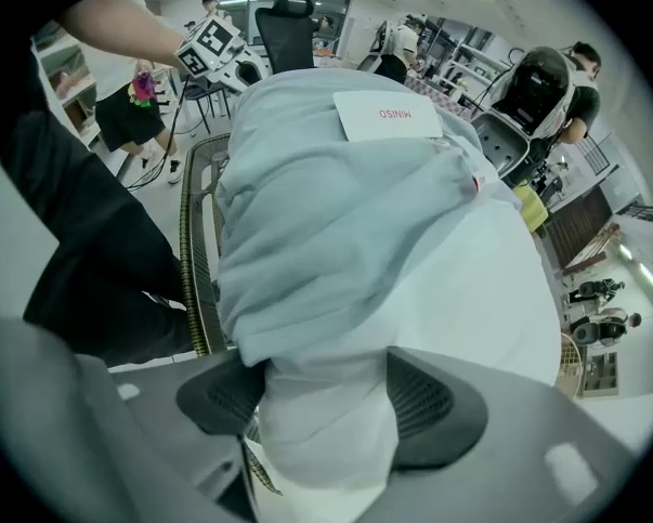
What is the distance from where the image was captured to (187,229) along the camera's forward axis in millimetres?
198

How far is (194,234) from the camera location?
0.202 meters

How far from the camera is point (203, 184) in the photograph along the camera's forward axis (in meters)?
0.238

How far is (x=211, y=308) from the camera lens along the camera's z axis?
0.606 feet

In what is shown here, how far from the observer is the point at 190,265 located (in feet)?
0.601

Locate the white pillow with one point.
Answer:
(488, 305)

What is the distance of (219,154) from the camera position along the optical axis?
0.850 feet

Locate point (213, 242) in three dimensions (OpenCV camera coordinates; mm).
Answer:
(-170, -31, 218)

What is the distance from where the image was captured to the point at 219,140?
0.885 ft

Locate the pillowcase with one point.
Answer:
[337, 197]

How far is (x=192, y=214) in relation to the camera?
0.209 meters
